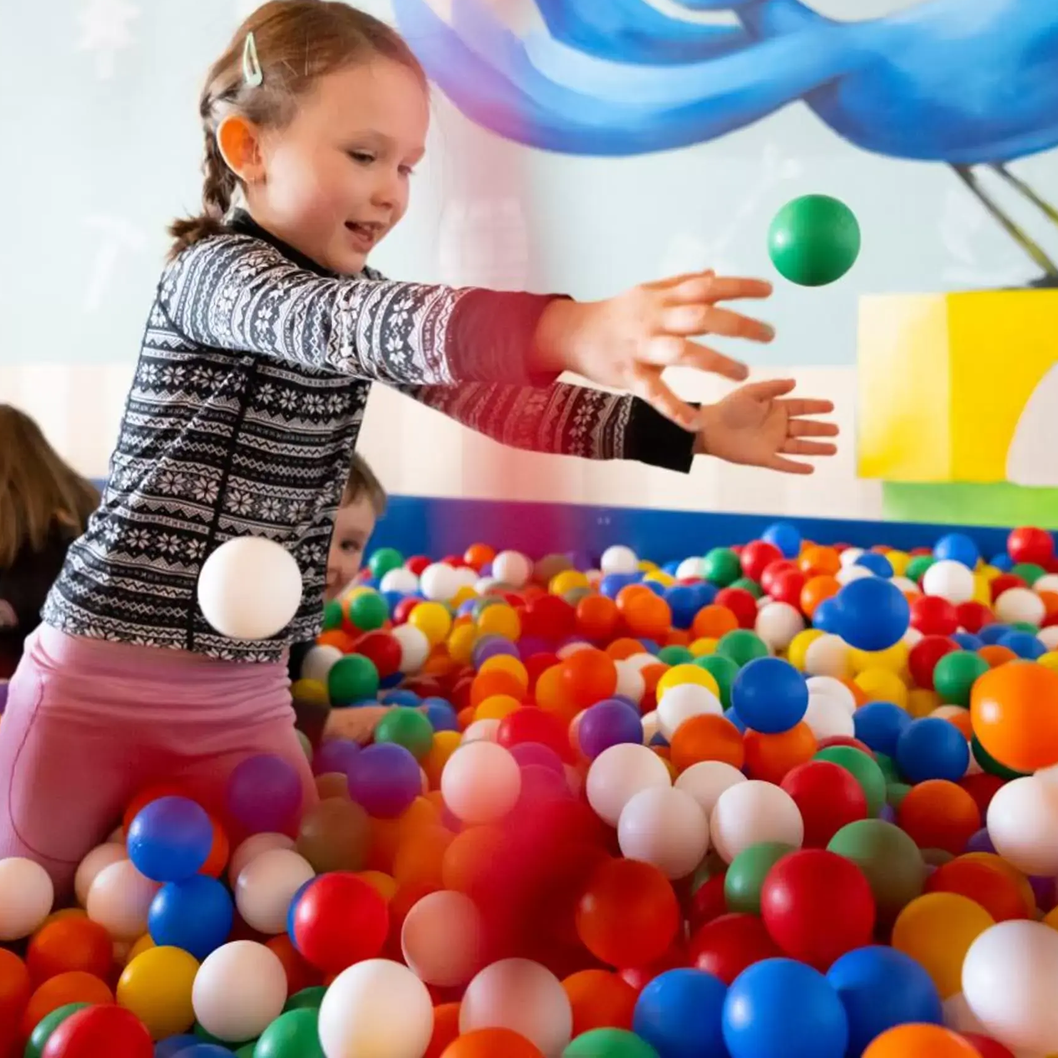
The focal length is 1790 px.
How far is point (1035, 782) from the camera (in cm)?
111.6
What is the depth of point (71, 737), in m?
1.223
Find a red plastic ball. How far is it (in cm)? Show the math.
Location: (816, 906)
Opposite edges: (777, 863), (853, 949)
Size in pixels = √((853 − 777)² + (949 − 863)²) = 115 px
Actual size ≈ 6.3 cm
Distance from the camera = focal length × actual size / size in pixels = 1790 × 6.3 / 115 = 98.1 cm
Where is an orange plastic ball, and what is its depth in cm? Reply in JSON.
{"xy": [1028, 716], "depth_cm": 110.7}
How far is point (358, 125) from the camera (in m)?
1.194
